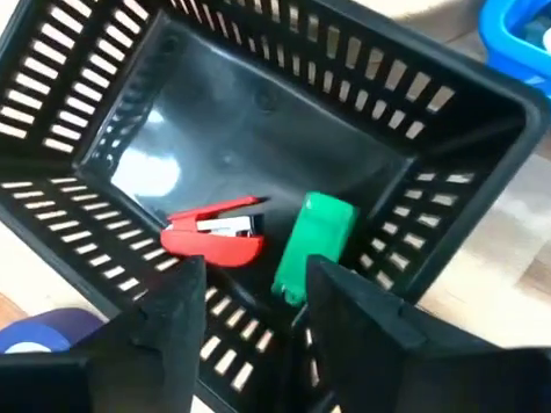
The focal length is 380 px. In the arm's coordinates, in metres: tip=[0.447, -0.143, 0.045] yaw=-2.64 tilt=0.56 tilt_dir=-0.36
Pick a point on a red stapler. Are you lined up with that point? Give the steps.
Red stapler: at (224, 239)
Spot straight below the gripper: (283, 261)
Gap right in the image ≈ -0.021 m
Gap up in the image ≈ 0.008 m
Image right, in the arm's axes = (cos(yaw), sin(yaw)) = (cos(-2.64), sin(-2.64)) = (-0.877, -0.481)
Image up, in the arm's axes = (-sin(yaw), cos(yaw)) = (0.481, -0.877)
Move = gap right × image right + gap up × image up = -0.021 × (-0.877, -0.481) + 0.008 × (0.481, -0.877) = (0.022, 0.003) m
New position = tip + move = (0.447, -0.143) + (0.022, 0.003) = (0.469, -0.140) m
Length of the move = √(0.022² + 0.003²) = 0.022 m
Lined up (within 0.02 m)? 0.022 ≥ 0.02, so no
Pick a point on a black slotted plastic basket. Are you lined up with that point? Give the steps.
Black slotted plastic basket: at (162, 104)
Spot straight below the gripper: (283, 261)
Gap right in the image ≈ -0.055 m
Gap up in the image ≈ 0.066 m
Image right, in the arm's axes = (cos(yaw), sin(yaw)) = (cos(-2.64), sin(-2.64)) = (-0.877, -0.481)
Image up, in the arm's axes = (-sin(yaw), cos(yaw)) = (0.481, -0.877)
Move = gap right × image right + gap up × image up = -0.055 × (-0.877, -0.481) + 0.066 × (0.481, -0.877) = (0.080, -0.031) m
New position = tip + move = (0.447, -0.143) + (0.080, -0.031) = (0.527, -0.174) m
Length of the move = √(0.080² + (-0.031)²) = 0.086 m
Lined up (within 0.02 m)? 0.086 ≥ 0.02, so no
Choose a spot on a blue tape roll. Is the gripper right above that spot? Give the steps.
Blue tape roll: at (49, 332)
Spot straight below the gripper: (283, 261)
Gap right in the image ≈ -0.099 m
Gap up in the image ≈ -0.033 m
Image right, in the arm's axes = (cos(yaw), sin(yaw)) = (cos(-2.64), sin(-2.64)) = (-0.877, -0.481)
Image up, in the arm's axes = (-sin(yaw), cos(yaw)) = (0.481, -0.877)
Move = gap right × image right + gap up × image up = -0.099 × (-0.877, -0.481) + (-0.033) × (0.481, -0.877) = (0.071, 0.077) m
New position = tip + move = (0.447, -0.143) + (0.071, 0.077) = (0.518, -0.066) m
Length of the move = √(0.071² + 0.077²) = 0.105 m
Lined up (within 0.02 m)? 0.105 ≥ 0.02, so no
